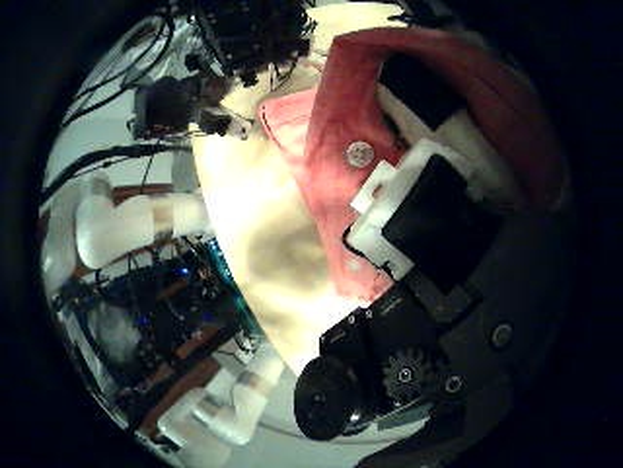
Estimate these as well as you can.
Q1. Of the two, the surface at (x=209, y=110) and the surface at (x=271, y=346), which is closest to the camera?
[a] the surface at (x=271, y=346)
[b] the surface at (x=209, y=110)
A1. [b] the surface at (x=209, y=110)

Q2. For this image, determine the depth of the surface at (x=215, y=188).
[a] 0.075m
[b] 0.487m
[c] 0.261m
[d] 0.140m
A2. [c] 0.261m

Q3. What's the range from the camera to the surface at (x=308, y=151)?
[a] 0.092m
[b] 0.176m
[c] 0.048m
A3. [b] 0.176m

